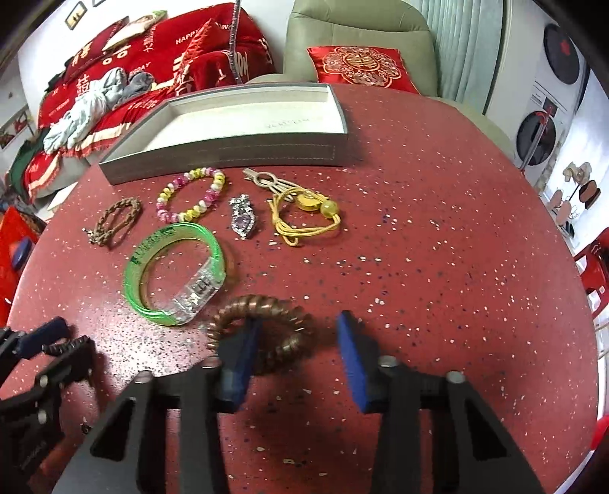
Need depth of the spot at (206, 282) from the camera. Round it.
~5 inches.
What's the camera's distance to the spot at (456, 369)? Round it.
~4 inches.
What's the distance from my viewpoint to the spot at (335, 332)? Round it.
~5 inches.
depth from camera for the spot at (300, 406)
Round it.
~4 inches.
Tell me the distance from the camera to the spot at (169, 379). Round it.
~3 inches.
What is the distance between the camera and the spot at (350, 111)? Round it.
~12 inches.
Tell me how far into the scene the spot at (240, 94) sits, measured from the camera. Round it.
~12 inches.
Give the 3D distance separating the spot at (350, 111) and the spot at (300, 406). Round it.
~15 inches.
